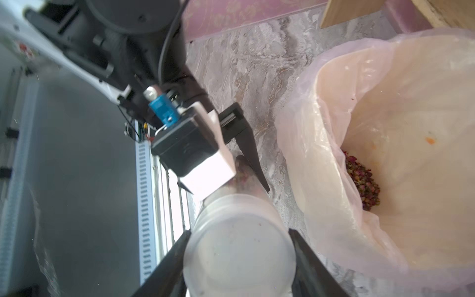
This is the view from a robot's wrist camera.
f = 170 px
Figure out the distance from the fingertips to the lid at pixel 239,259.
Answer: 20mm
